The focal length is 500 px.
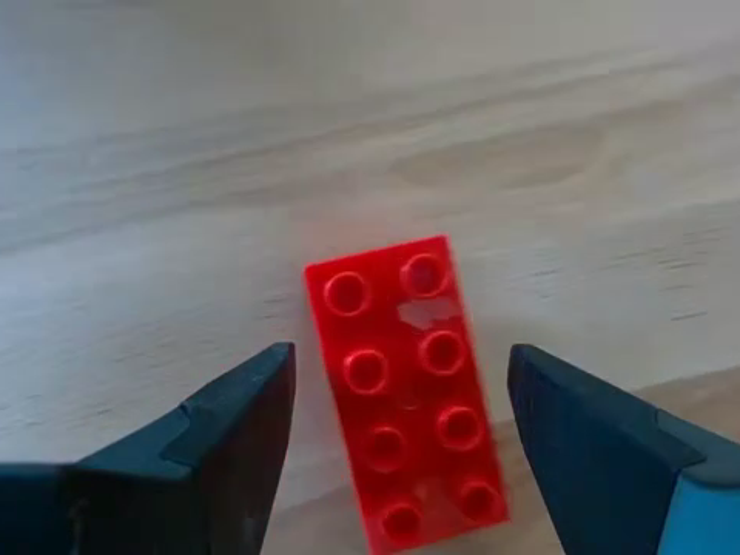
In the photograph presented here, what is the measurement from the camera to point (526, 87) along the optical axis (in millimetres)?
129

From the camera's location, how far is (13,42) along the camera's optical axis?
116 millimetres

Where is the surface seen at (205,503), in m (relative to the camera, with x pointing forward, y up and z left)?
(0.060, -0.027, 0.020)

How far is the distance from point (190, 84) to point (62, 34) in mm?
32

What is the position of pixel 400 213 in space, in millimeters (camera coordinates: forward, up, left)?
(126, 16, -7)

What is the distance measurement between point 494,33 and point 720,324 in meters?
0.10

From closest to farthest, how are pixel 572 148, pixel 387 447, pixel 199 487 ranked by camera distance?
pixel 199 487
pixel 387 447
pixel 572 148

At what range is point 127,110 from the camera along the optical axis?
119 millimetres

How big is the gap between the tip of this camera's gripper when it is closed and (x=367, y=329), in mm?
13

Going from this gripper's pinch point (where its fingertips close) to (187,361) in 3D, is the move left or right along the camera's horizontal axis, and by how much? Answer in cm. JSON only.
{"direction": "left", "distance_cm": 5.4}

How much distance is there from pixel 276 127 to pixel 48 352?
0.08 meters

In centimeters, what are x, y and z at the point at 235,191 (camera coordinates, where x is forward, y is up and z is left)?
(12.2, 2.1, 3.3)

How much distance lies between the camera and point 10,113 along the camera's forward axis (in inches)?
4.57

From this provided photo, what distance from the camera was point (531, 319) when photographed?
129 mm

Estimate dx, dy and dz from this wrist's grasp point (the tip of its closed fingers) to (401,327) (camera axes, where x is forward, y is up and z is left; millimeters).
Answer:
(1, 9, 2)

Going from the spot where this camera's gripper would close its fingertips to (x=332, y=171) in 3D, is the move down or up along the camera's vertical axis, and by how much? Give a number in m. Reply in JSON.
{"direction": "up", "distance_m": 0.046}

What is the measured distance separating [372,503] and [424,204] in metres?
0.07

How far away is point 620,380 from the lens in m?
0.13

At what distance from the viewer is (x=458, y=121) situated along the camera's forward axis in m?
0.13

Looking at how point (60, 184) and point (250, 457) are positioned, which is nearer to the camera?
point (250, 457)

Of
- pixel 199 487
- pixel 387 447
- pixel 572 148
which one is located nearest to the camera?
pixel 199 487

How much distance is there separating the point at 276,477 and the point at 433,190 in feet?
0.25

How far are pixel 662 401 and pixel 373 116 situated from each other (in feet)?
0.35

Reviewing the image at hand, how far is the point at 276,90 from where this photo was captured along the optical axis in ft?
0.40

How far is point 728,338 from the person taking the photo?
0.444 ft

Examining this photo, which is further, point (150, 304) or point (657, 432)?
point (150, 304)
